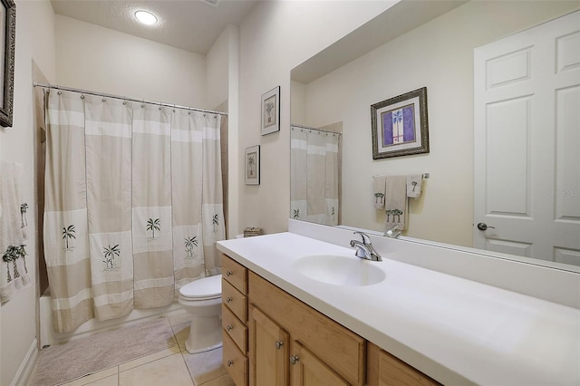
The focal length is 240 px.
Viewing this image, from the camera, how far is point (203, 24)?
7.91 feet

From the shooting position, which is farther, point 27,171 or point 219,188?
point 219,188

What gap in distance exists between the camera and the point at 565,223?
0.69 meters

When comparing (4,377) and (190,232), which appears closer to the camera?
(4,377)

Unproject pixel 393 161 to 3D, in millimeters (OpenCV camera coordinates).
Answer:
(486, -146, 1117)

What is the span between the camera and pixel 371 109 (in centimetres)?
122

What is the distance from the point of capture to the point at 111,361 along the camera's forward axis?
5.40 feet

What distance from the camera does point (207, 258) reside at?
242cm

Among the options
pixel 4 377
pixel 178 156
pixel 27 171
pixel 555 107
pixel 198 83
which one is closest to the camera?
pixel 555 107

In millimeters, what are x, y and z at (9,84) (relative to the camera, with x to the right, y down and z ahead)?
(-1432, -553, 1219)

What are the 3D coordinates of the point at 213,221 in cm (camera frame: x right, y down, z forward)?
(-78, 29, 243)

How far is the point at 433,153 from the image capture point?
38.5 inches

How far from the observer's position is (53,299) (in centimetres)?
178

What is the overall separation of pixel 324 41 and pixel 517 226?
4.36 feet

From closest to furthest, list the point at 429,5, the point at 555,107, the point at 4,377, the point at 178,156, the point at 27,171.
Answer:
1. the point at 555,107
2. the point at 429,5
3. the point at 4,377
4. the point at 27,171
5. the point at 178,156

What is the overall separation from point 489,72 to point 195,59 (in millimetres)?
3122

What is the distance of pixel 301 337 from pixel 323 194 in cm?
88

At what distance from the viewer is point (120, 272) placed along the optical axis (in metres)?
2.02

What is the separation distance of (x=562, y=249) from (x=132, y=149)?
264 centimetres

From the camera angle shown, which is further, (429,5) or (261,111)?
(261,111)

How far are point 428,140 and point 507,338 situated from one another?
714mm

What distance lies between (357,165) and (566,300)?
87cm

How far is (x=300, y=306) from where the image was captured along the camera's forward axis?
2.67 feet
